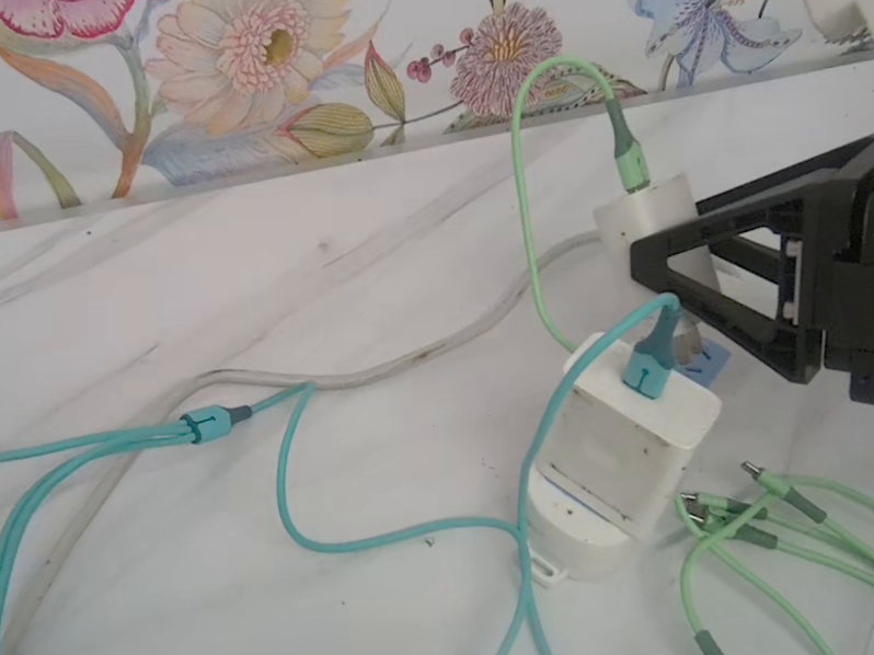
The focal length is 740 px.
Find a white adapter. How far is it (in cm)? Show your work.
Location: (618, 446)
Edges: (547, 440), (668, 507)
Span in pixels = sqrt((668 - 547)^2 + (507 - 440)^2) = 138 px
Real span ≈ 5.0 cm
Distance = focal length * real span / span in pixels = 740 * 5.0 / 138 = 26.8 cm
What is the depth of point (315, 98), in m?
0.511
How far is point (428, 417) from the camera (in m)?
0.368
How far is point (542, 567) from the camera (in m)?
0.312
